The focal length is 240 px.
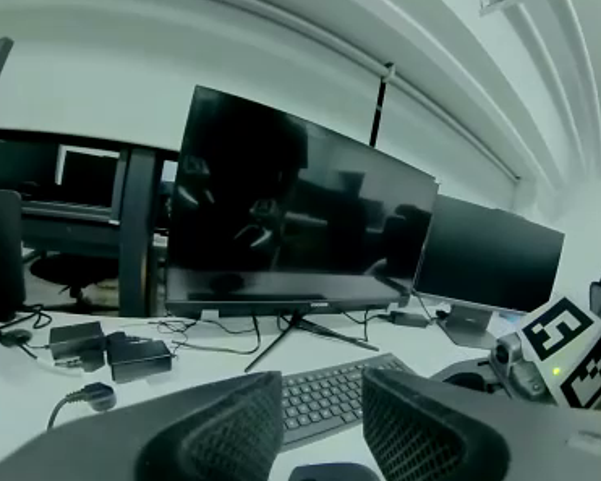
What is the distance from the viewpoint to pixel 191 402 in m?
0.067

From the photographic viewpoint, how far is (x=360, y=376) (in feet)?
1.376

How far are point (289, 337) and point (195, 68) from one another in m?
0.865

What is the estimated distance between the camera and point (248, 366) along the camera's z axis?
1.384ft

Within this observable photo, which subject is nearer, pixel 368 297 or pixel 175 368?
pixel 175 368

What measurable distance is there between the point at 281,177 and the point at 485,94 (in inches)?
54.20

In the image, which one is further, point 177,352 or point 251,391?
point 177,352

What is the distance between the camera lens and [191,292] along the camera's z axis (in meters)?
0.404

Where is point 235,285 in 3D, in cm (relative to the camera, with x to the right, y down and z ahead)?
(-11.8, 8.2, 43.5)

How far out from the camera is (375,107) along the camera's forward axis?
3.253 ft

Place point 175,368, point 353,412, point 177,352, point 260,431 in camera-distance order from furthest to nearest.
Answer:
point 177,352 > point 175,368 > point 353,412 > point 260,431

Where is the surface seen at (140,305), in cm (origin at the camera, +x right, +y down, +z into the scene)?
(-57.2, 22.3, 78.0)

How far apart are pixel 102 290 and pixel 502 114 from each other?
9.804 ft

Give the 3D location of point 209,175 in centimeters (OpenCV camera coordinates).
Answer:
(-14.4, -10.2, 37.4)

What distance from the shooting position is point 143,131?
0.669m

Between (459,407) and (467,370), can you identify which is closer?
(459,407)

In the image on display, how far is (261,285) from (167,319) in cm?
25.4

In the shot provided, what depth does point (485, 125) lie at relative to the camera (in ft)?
3.783

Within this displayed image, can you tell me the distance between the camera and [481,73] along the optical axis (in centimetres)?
94.8

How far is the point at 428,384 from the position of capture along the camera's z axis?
71mm

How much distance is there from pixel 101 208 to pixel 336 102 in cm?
93.9

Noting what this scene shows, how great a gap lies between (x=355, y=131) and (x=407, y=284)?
26.65 inches

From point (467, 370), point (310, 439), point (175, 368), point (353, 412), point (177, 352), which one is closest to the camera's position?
point (467, 370)
